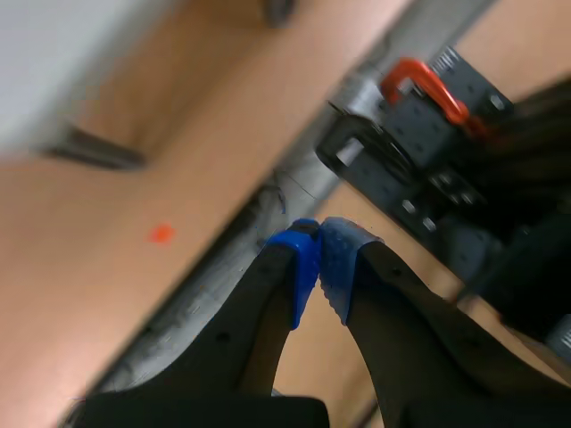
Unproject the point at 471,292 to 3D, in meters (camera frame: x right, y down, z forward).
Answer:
(0.187, 0.073, 0.356)

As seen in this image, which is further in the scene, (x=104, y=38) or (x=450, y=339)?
(x=104, y=38)

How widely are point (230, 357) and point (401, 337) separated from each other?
0.04 m

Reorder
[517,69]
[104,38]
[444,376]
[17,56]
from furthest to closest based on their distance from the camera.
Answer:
[517,69] → [104,38] → [17,56] → [444,376]

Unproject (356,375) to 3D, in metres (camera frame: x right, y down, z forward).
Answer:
(0.076, 0.175, 0.393)

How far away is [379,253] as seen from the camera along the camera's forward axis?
0.326 feet

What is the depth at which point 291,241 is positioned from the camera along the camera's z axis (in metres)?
0.11

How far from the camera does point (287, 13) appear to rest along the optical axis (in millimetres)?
401

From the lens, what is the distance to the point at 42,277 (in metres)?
0.40

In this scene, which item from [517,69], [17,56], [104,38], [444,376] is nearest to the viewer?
[444,376]

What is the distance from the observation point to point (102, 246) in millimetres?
399

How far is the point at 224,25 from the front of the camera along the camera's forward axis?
0.40 metres

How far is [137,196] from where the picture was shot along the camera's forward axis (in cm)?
40.0

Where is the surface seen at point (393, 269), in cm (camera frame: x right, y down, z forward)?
(2.8, 1.3, 9.2)

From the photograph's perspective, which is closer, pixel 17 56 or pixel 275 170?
pixel 17 56

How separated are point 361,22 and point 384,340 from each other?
0.43 meters

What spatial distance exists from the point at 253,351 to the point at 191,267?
355 mm

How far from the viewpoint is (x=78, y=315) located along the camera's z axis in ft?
1.32

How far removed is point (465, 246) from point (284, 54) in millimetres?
296

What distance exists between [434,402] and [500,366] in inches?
0.89

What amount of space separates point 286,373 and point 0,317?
0.34 meters

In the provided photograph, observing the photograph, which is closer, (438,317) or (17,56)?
(438,317)

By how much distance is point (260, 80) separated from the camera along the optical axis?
41.1 centimetres
